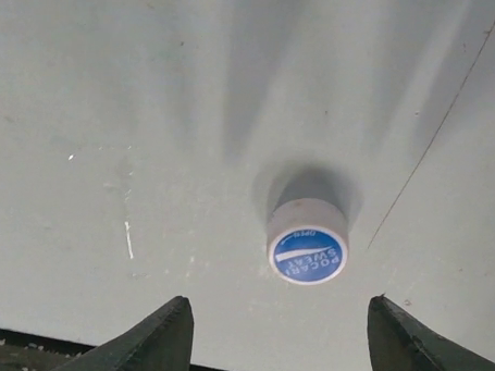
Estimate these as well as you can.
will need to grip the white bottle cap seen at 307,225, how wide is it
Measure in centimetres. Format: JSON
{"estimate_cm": 2.7}
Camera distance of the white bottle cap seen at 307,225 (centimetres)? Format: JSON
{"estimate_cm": 15.9}
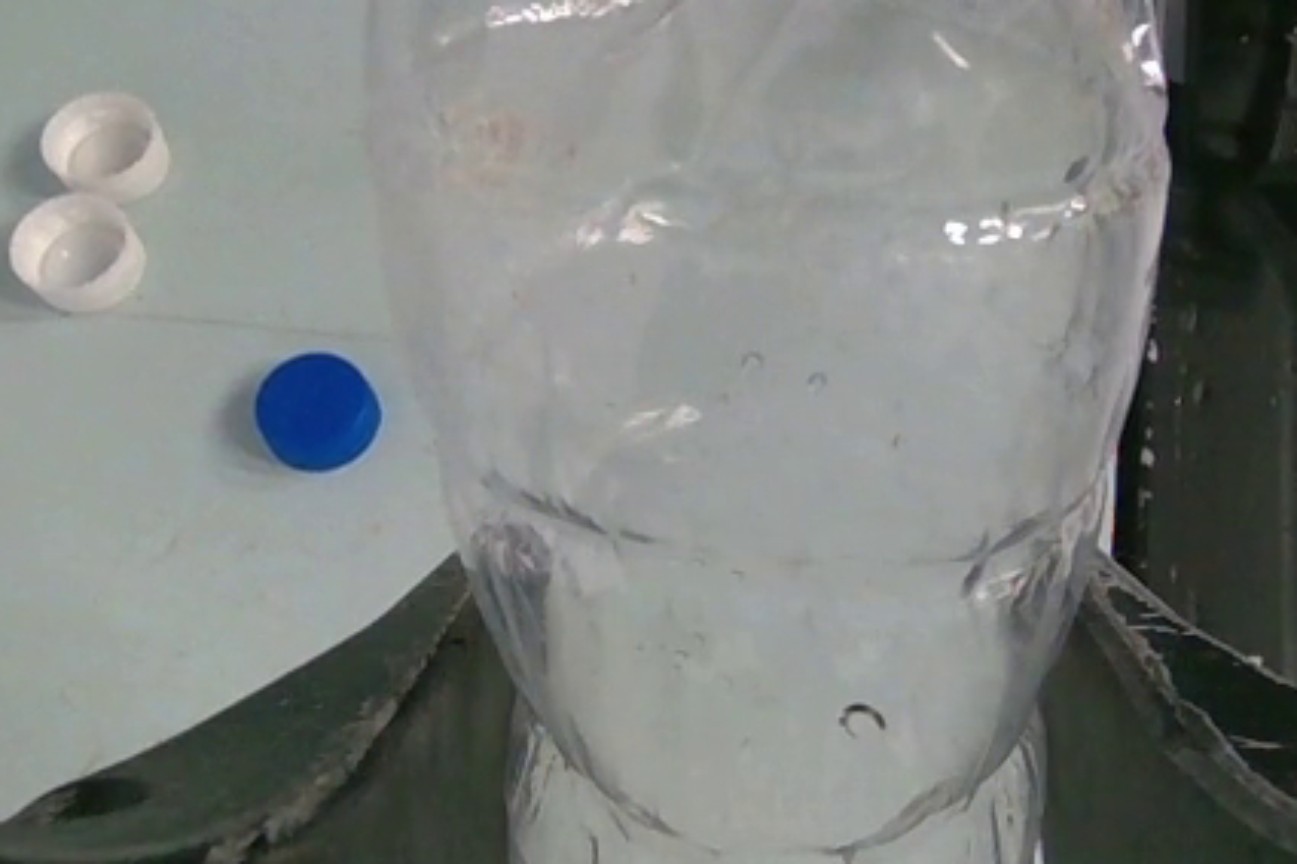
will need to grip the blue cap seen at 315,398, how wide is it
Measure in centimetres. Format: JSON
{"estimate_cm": 2.9}
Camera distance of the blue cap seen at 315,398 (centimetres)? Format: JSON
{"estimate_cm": 34.4}
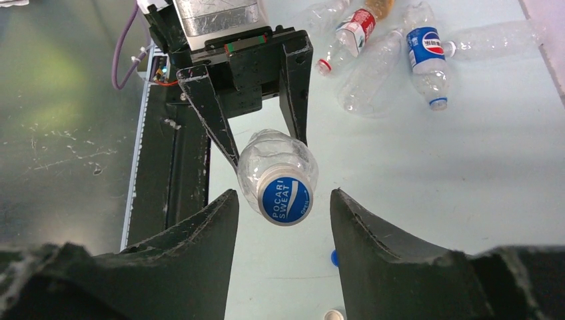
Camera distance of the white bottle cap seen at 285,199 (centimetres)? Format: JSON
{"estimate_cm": 14.8}
